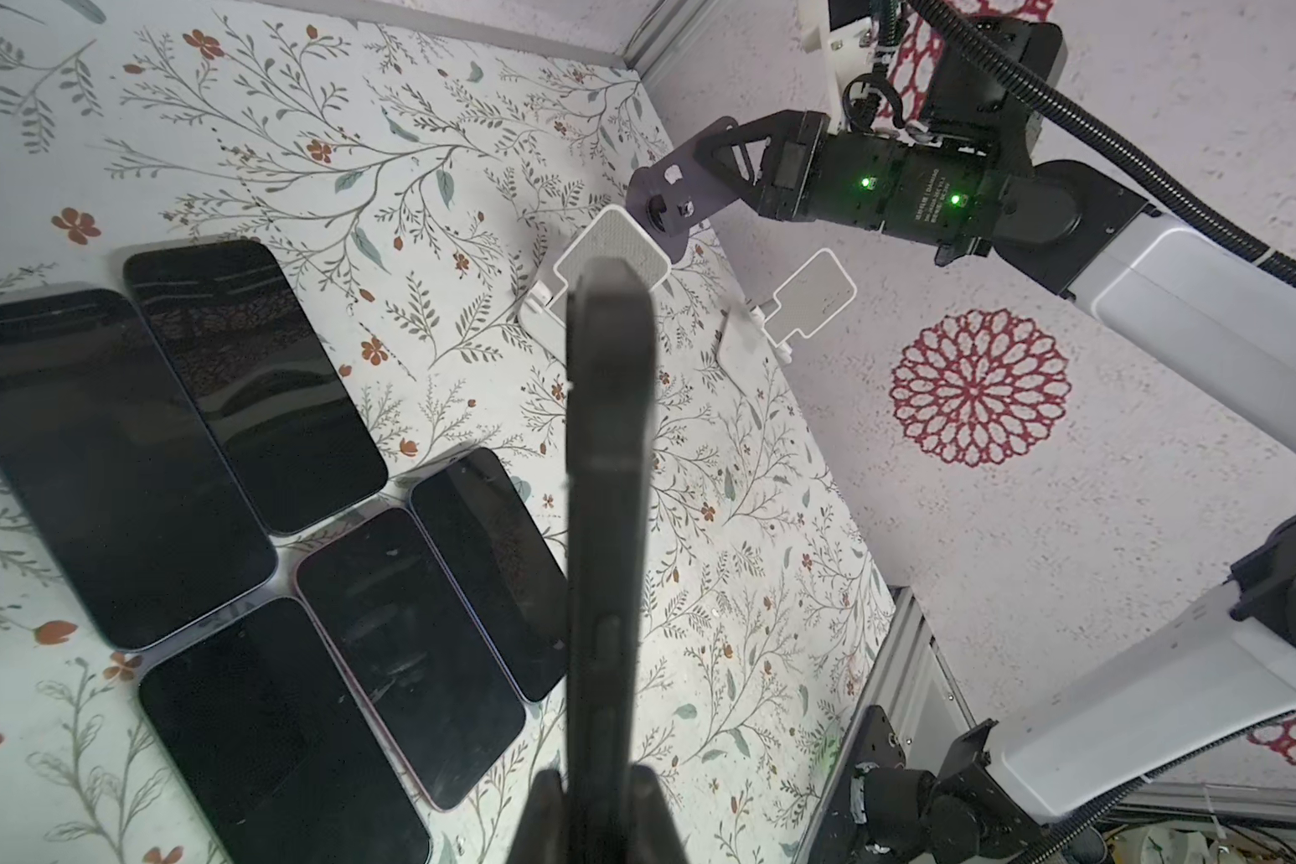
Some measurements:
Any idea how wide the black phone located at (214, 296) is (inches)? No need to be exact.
3 in wide.

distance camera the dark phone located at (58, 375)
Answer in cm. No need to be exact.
The camera is 24 cm from the dark phone located at (58, 375).

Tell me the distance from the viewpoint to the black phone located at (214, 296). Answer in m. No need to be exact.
I'd say 0.29 m.

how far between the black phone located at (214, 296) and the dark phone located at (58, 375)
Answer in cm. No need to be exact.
It's about 8 cm.

